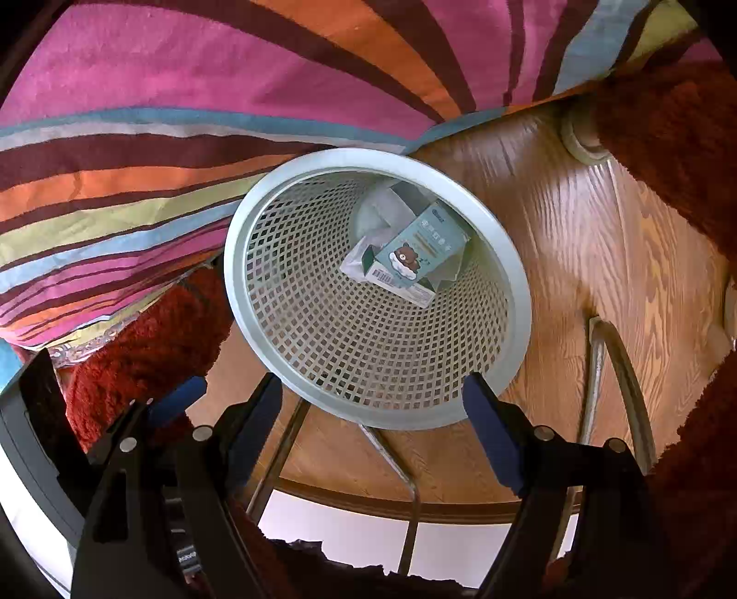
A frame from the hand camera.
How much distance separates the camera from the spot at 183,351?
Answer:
28.9cm, roughly.
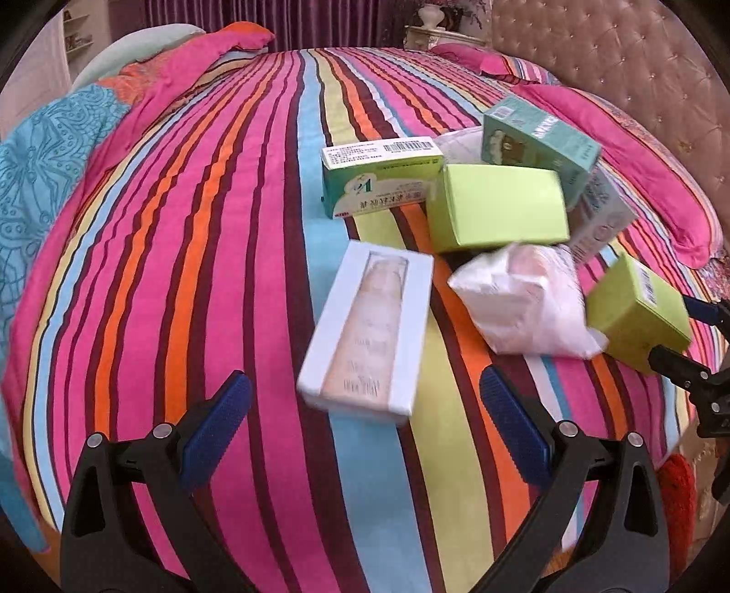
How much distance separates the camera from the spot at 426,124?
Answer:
31.4cm, roughly.
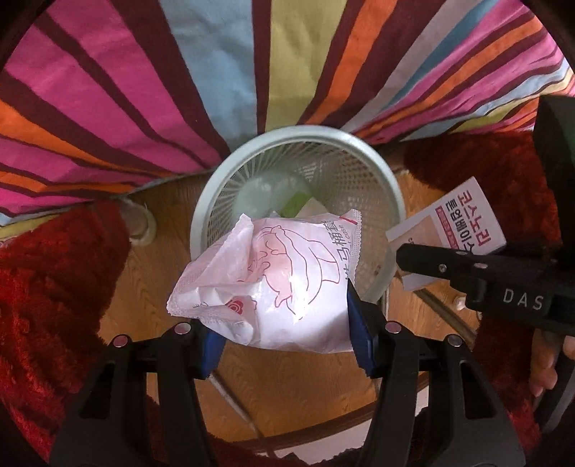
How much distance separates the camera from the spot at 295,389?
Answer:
56.4cm, roughly.
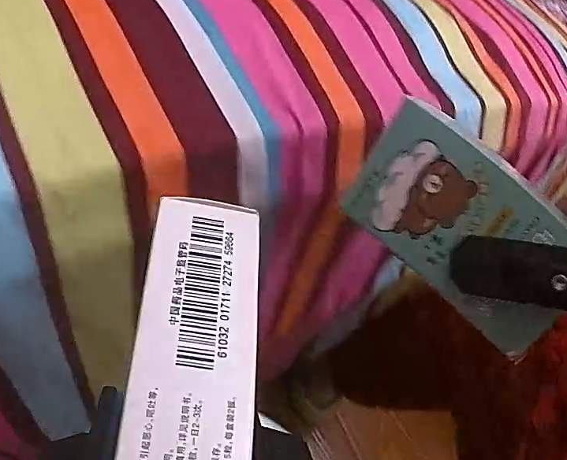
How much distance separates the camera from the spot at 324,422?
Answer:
65.5cm, roughly.
